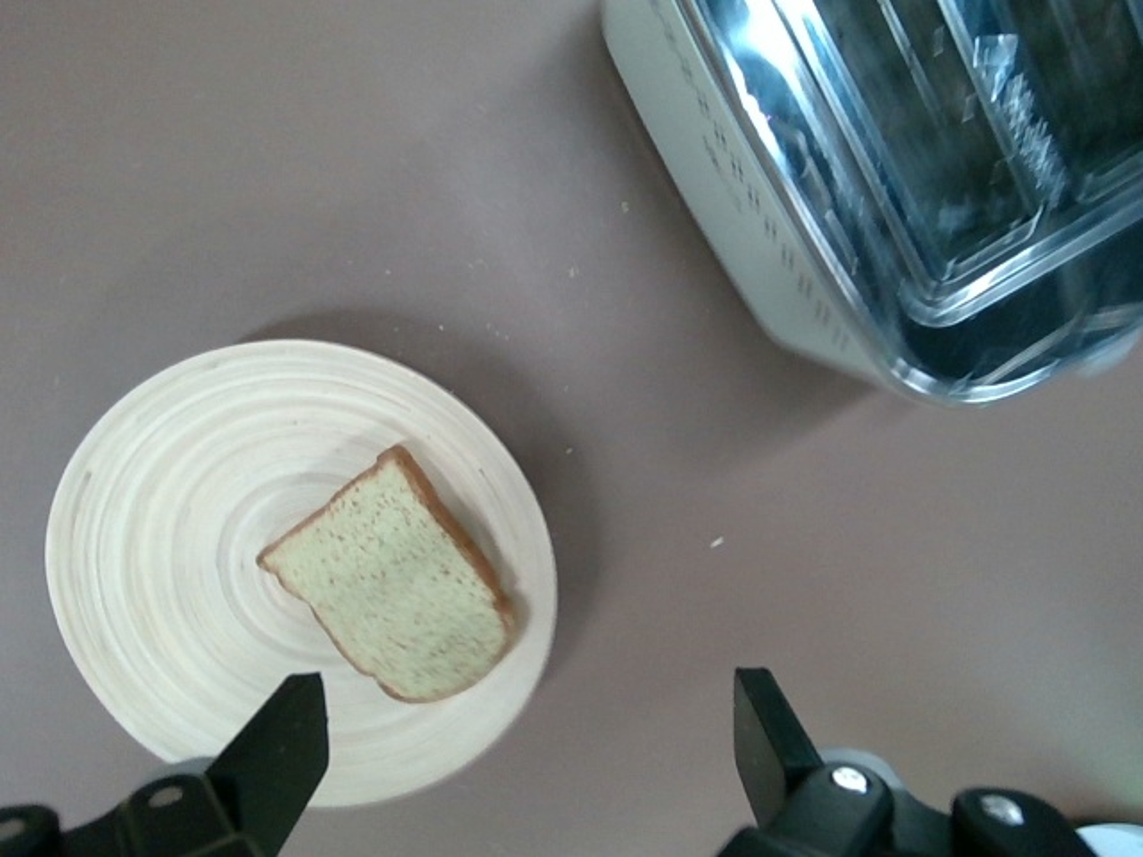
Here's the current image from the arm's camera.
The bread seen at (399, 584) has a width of 139 millimetres.
